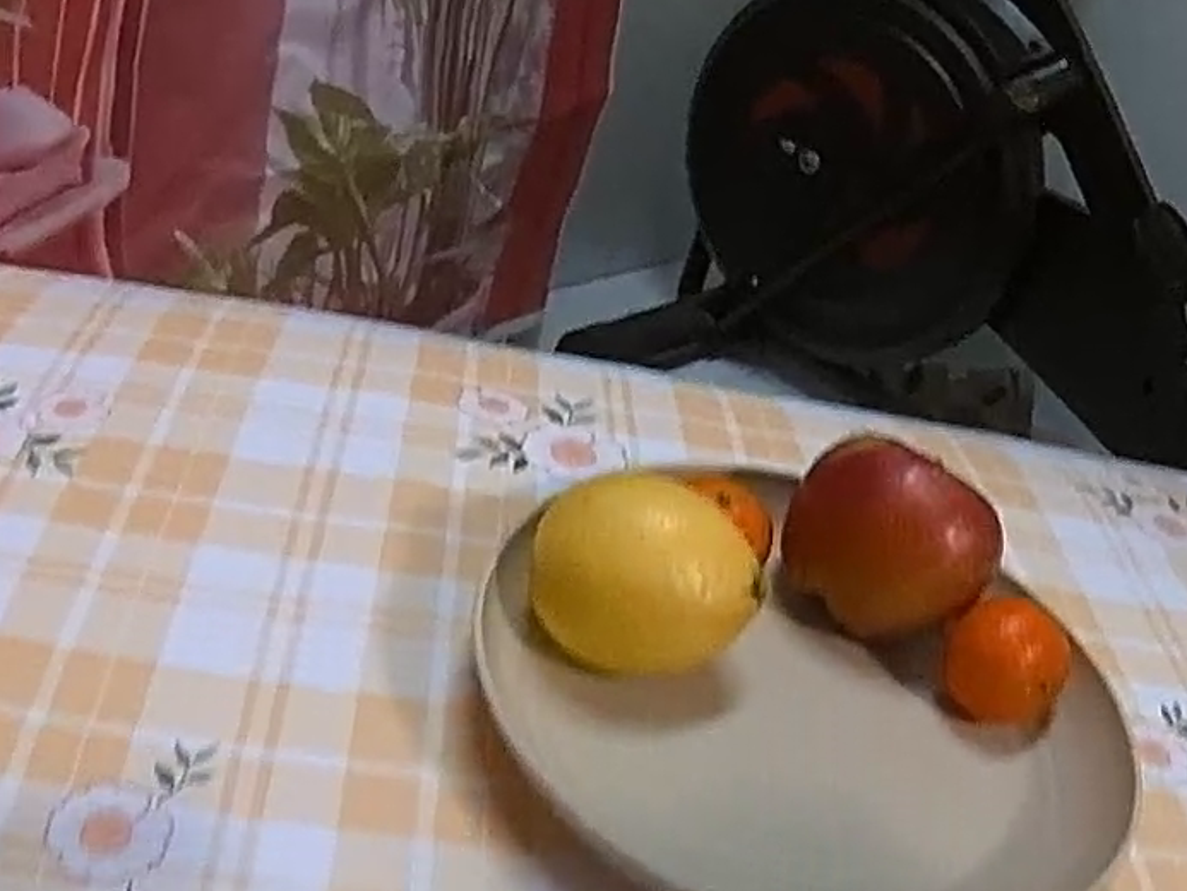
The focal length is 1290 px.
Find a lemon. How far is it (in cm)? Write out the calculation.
Location: (643, 576)
Edges: (531, 574), (761, 574)
Apparent size = 761 - 531 = 230 px
Actual size ≈ 6.2 cm
Depth = focal length · actual size / apparent size = 1290 · 6.2 / 230 = 34.8 cm
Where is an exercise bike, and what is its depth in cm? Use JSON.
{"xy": [872, 119], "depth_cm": 132.8}
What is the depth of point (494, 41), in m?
0.889
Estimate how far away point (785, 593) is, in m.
0.415
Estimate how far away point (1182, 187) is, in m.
1.377
